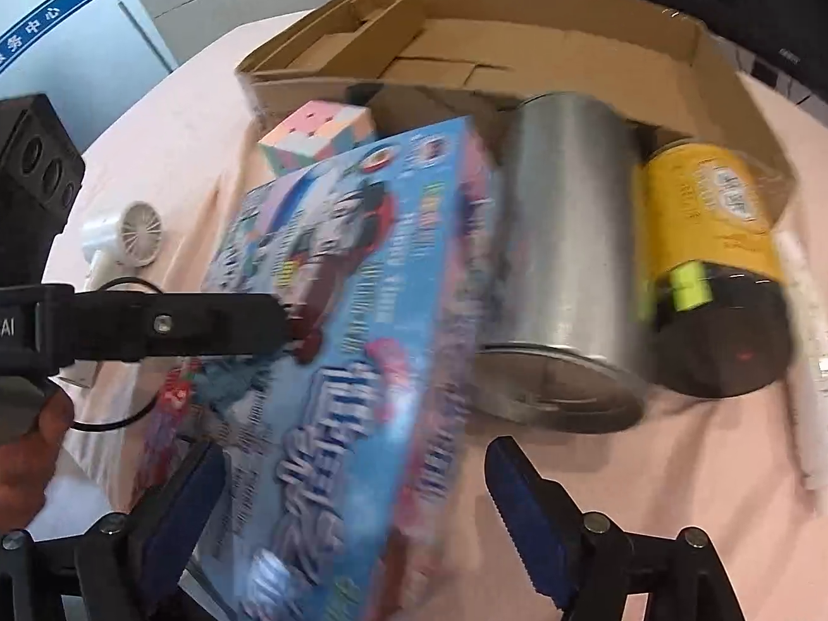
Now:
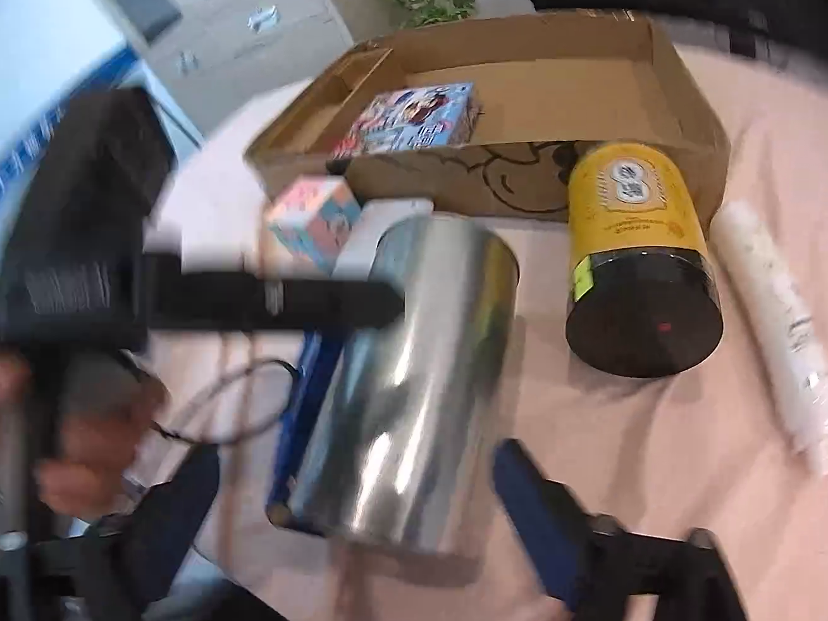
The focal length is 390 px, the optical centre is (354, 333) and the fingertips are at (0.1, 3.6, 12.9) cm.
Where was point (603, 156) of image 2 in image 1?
[695, 153]
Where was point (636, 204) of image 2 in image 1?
[743, 221]
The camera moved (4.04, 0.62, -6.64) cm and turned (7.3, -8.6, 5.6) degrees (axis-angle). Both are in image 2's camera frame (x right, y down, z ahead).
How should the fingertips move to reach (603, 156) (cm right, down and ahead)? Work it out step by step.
Match in image 1: (695, 153)
Lens distortion: too large to triangulate
Depth ≈ 18.5 cm
Right of the camera ≈ 15.3 cm
Down from the camera ≈ -10.8 cm
From the fingertips = (right, down, depth) − fingertips = (15.3, -10.8, 18.5) − (0.1, 3.6, 12.9) = (15.2, -14.4, 5.6) cm
Between the fingers? no
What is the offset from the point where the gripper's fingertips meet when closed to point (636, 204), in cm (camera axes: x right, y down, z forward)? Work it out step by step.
Match in image 1: (743, 221)
Lens distortion: too large to triangulate
Depth ≈ 15.3 cm
Right of the camera ≈ 14.4 cm
Down from the camera ≈ -6.6 cm
From the fingertips = (right, down, depth) − fingertips = (14.4, -6.6, 15.3) − (0.1, 3.6, 12.9) = (14.3, -10.2, 2.4) cm
Between the fingers? no
